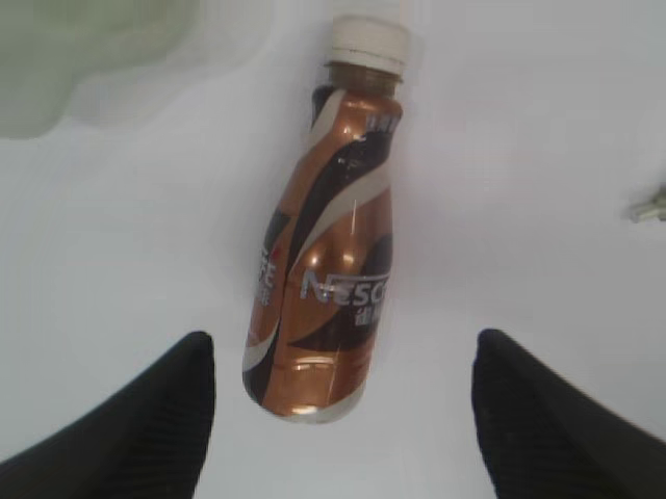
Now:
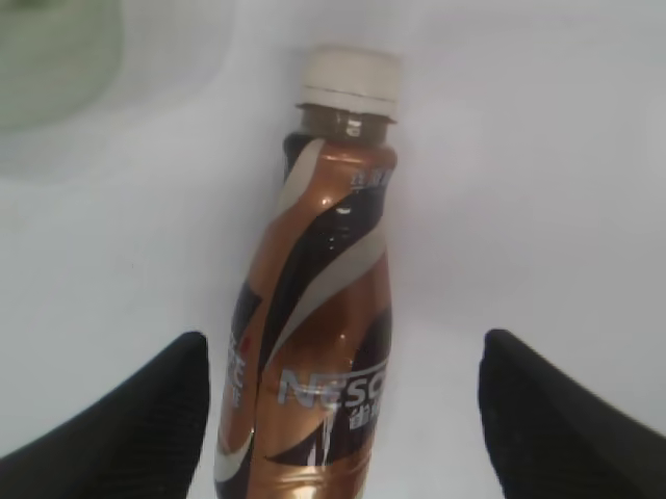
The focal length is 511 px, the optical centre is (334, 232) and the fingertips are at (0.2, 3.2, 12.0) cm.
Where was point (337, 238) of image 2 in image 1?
[351, 169]
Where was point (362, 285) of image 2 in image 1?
[370, 208]
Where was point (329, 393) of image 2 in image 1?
[340, 291]
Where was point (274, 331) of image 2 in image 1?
[299, 240]
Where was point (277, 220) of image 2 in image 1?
[305, 156]
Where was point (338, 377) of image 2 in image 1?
[348, 279]
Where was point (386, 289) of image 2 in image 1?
[389, 219]
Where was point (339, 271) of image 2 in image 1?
[352, 195]
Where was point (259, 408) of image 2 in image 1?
[285, 303]
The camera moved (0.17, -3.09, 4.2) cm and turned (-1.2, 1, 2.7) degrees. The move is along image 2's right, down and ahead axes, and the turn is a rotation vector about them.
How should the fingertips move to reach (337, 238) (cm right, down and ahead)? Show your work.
In image 1: (351, 169)
Lens distortion: small
Without the rotation = (351, 169) rotated by (1.2, -1, -2.7) degrees = (339, 158)
Disparity in y = 158 - 238 = -80 px
Pixels from centre = 158 - 232 = -74 px
Depth = (focal length × move down - pixels from centre × move ahead) / disparity = (511 × (-3.09) - (-74) × 4.2) / (-80) = (-1578.99 - (-310.8)) / (-80) = -1268.19 / (-80) = 15.9 cm
Right of the camera = (x - centre x) × depth / focal length = (337 - 334) × 15.9 / 511 = 0.1 cm
Down from the camera = (y - centre y) × depth / focal length = (238 - 232) × 15.9 / 511 = 0.2 cm
Offset = (right, down, depth) - fingertips = (0.1, 0.2, 15.9) - (0.2, 3.2, 12.0) = (-0.1, -3.0, 3.9) cm
Would the fingertips close on that exact spot? no
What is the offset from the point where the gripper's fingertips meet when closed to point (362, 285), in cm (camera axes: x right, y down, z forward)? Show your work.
In image 1: (370, 208)
Lens distortion: small
Without the rotation = (370, 208) rotated by (1.2, -1, -2.7) degrees = (360, 196)
Disparity in y = 196 - 285 = -89 px
Pixels from centre = 196 - 232 = -36 px
Depth = (focal length × move down - pixels from centre × move ahead) / disparity = (511 × (-3.09) - (-36) × 4.2) / (-89) = (-1578.99 - (-151.2)) / (-89) = -1427.79 / (-89) = 16.0 cm
Right of the camera = (x - centre x) × depth / focal length = (362 - 334) × 16.0 / 511 = 0.9 cm
Down from the camera = (y - centre y) × depth / focal length = (285 - 232) × 16.0 / 511 = 1.7 cm
Offset = (right, down, depth) - fingertips = (0.9, 1.7, 16.0) - (0.2, 3.2, 12.0) = (0.7, -1.5, 4.0) cm
Would the fingertips close on that exact spot? no
